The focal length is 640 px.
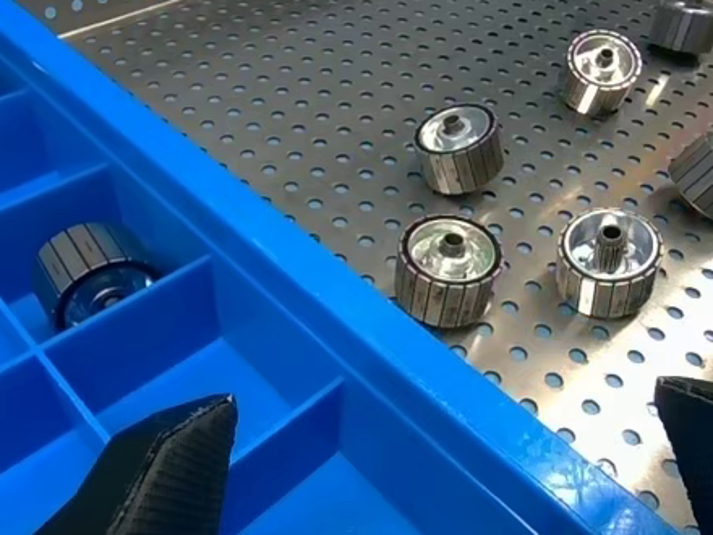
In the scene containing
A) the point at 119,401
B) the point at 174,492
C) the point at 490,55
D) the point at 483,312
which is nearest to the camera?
the point at 174,492

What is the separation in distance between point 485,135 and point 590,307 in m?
0.086

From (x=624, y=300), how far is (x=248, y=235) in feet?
0.477

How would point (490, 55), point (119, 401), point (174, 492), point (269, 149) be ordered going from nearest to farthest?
point (174, 492) < point (119, 401) < point (269, 149) < point (490, 55)

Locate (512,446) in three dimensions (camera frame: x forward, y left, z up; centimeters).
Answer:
(12.1, -3.0, -3.5)

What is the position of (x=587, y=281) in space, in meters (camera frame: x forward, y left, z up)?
(0.230, -0.084, -0.005)

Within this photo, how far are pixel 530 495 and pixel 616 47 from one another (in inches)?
11.47

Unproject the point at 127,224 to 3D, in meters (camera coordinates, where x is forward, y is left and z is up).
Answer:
(0.218, 0.076, 0.014)

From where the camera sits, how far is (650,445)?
7.87 inches

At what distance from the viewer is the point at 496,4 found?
1.357 ft

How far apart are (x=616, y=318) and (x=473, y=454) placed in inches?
5.33

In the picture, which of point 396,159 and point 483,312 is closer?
point 483,312

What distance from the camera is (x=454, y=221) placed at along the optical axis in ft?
0.770

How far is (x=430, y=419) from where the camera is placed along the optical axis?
0.440 feet

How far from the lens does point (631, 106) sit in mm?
347

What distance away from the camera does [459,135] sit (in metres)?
0.275

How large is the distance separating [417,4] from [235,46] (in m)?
0.119

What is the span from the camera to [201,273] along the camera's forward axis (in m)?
0.183

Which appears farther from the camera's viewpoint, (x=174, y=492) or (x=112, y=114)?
(x=112, y=114)

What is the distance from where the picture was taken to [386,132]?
318mm

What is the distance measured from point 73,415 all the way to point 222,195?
0.070 m

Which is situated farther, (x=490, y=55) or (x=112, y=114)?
(x=490, y=55)

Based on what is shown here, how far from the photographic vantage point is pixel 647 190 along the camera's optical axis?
298 millimetres
